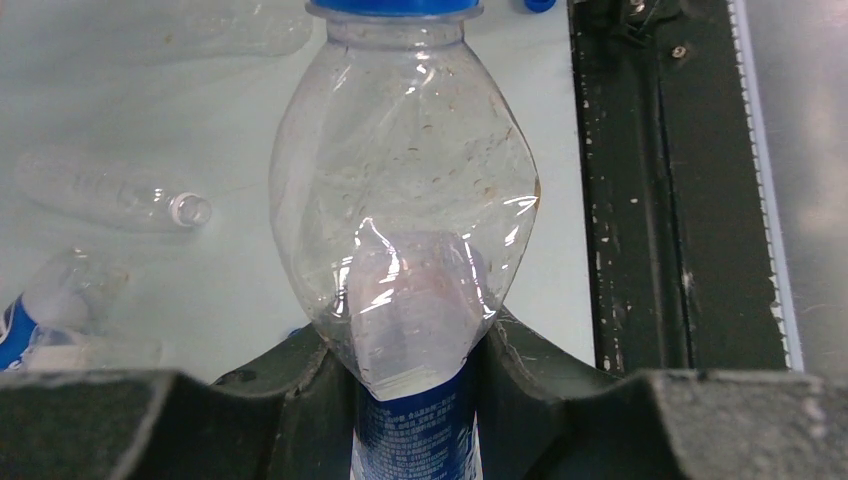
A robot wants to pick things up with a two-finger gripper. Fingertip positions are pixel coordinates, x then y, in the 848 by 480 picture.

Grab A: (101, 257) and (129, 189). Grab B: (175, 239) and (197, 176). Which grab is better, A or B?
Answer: B

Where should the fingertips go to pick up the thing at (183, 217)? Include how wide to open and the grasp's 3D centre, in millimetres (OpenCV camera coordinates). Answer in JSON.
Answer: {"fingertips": [[153, 231], [170, 171]], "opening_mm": 61, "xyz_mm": [-256, -38, 411]}

